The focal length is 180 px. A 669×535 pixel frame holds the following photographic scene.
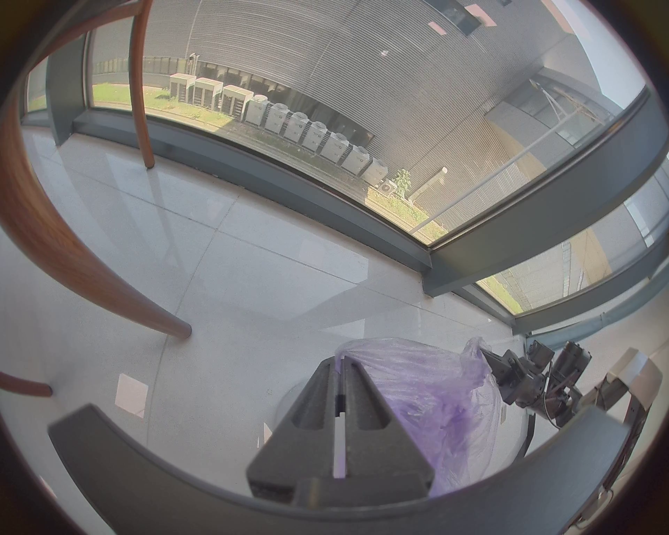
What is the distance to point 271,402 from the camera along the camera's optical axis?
262 millimetres

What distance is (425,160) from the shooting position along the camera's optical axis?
1.225 feet

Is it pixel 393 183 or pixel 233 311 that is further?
pixel 393 183

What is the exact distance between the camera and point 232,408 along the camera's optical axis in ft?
0.74

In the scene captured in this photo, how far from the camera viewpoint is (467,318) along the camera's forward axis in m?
0.71

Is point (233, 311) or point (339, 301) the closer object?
point (233, 311)

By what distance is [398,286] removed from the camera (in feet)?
1.77

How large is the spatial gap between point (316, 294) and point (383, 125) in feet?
1.33

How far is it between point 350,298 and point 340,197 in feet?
0.89

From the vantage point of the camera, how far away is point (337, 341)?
0.37 metres

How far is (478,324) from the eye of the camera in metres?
0.77

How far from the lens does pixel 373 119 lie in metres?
0.32

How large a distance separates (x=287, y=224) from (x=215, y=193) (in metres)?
0.19

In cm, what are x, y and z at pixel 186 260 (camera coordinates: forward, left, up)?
(27.4, 27.4, 1.5)

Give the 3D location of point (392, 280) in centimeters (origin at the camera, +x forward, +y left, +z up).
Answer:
(53.6, -17.6, -3.5)

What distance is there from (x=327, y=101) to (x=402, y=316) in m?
0.58

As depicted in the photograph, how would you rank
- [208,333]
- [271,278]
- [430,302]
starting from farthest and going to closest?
[430,302] → [271,278] → [208,333]

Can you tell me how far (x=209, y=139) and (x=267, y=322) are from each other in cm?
46.2

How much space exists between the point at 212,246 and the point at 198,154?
23.0cm

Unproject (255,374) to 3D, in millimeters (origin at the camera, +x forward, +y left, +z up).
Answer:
(268, 138, -183)

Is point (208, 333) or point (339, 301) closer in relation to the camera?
point (208, 333)

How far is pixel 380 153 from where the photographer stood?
1.256ft

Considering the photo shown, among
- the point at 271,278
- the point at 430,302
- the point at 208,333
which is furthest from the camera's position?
the point at 430,302
